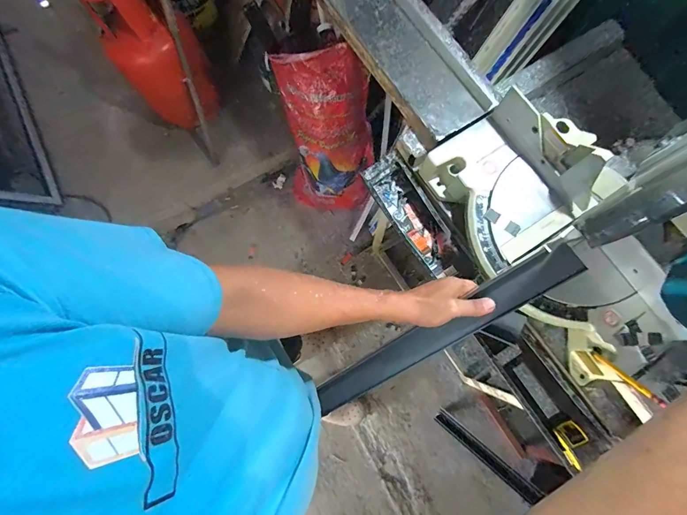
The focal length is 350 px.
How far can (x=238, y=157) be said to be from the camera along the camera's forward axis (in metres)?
1.529

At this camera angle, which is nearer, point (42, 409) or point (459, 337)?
point (42, 409)

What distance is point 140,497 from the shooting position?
0.195 meters

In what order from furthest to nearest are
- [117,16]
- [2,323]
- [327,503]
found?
[327,503] > [117,16] > [2,323]

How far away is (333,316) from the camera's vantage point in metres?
0.427

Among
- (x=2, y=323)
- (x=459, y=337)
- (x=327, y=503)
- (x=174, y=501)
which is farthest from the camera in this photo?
(x=327, y=503)

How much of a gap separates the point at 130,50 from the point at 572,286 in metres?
1.450

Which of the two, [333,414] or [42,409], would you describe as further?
[333,414]

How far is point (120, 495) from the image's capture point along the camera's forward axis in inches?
7.26

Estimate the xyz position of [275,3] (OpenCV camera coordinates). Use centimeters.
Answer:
(-25.6, -95.2, 129.7)

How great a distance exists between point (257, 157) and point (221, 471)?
1.444m

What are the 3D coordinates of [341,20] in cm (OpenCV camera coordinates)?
(-0.4, -45.3, 66.0)

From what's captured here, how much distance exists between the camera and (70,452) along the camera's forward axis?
6.54 inches

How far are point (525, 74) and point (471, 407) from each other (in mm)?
1133

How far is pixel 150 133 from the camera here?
141.1 cm

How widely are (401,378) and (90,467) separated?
4.411 feet

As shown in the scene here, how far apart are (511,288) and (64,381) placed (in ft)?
1.520

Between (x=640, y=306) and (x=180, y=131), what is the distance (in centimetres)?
157.1

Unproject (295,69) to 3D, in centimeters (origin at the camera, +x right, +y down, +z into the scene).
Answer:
(-13.1, -51.2, 94.0)

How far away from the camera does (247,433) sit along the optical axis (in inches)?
12.54

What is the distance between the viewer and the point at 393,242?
128.9 centimetres

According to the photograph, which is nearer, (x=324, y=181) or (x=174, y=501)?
(x=174, y=501)

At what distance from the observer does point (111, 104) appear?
1348mm
